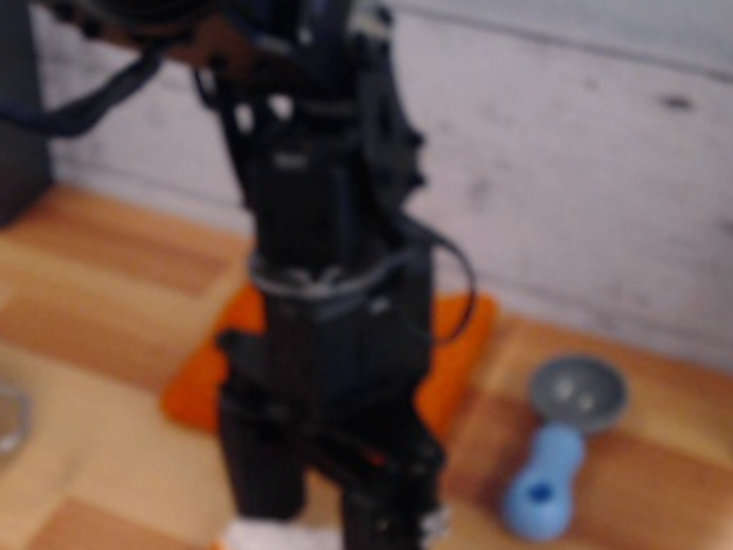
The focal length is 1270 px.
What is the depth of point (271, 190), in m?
0.343
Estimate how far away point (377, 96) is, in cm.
32.2
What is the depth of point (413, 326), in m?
0.379
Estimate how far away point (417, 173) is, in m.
0.363
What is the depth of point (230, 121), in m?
0.341
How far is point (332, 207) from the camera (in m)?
0.337
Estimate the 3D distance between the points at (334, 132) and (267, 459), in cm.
12.1
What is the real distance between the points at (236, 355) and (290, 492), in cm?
5.9
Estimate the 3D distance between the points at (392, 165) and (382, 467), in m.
0.086
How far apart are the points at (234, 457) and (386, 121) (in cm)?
13.0
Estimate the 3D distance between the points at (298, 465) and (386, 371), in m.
0.067
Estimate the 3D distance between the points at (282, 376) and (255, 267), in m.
0.038
